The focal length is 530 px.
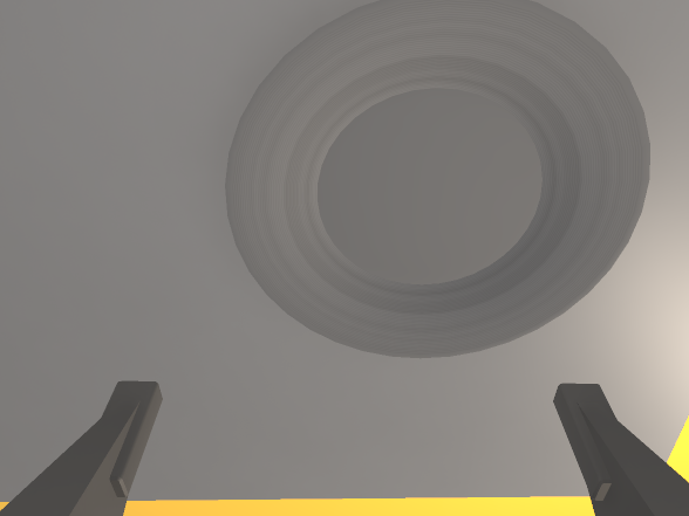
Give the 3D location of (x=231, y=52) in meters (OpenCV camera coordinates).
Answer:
(-0.045, -0.082, 0.210)

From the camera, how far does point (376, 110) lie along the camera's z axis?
21.8 centimetres

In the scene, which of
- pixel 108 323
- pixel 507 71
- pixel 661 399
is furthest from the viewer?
pixel 661 399

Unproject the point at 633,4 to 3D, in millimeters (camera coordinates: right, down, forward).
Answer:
(107, -94, 195)

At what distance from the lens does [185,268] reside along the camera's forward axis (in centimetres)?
27.5

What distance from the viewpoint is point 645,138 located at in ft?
0.679

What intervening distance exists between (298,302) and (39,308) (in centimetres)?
15.0

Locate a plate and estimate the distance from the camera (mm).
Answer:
(437, 172), 234 mm

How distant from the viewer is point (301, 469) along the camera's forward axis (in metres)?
0.378

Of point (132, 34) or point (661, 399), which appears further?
point (661, 399)

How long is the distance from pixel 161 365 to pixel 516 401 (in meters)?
0.218

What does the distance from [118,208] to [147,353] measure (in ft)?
0.328

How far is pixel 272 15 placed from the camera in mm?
202

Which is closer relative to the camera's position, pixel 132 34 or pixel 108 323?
pixel 132 34

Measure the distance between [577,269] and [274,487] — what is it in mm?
271

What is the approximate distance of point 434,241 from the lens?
25.5 centimetres

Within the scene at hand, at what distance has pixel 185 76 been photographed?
0.710 feet

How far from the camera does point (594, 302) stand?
0.280 metres
